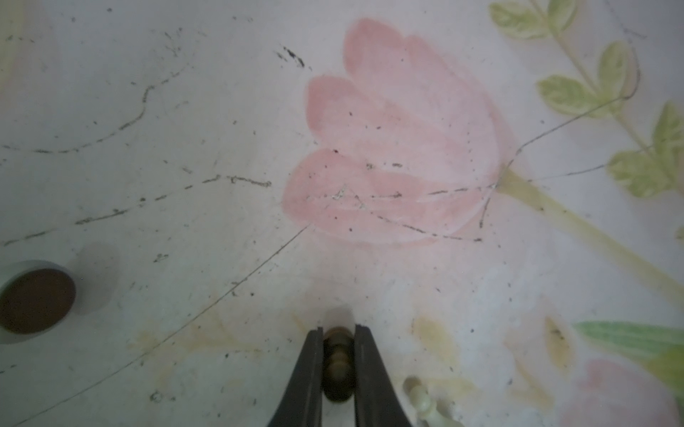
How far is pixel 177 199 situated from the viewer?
103mm

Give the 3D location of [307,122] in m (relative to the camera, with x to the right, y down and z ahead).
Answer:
(-0.014, -0.037, 0.111)

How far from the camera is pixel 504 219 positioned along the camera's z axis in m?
0.113

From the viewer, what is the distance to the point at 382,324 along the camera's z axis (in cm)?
10.4

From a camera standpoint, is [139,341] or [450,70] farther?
[450,70]

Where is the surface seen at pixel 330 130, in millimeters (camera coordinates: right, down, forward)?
(-3, -33, 111)

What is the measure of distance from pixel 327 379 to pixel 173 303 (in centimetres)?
6.9

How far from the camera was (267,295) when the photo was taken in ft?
0.335

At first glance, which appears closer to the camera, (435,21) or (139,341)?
(139,341)

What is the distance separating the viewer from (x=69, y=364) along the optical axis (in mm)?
94

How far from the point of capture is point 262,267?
10.3 cm

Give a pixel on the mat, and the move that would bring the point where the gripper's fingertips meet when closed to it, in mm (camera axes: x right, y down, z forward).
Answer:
[148,92], offset (-84, -99, 12)

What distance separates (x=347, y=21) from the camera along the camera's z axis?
0.383 feet

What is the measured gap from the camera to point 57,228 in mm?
99

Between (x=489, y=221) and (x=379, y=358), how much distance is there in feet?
0.257

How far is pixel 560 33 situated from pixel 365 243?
0.144 meters

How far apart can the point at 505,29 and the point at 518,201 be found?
83mm
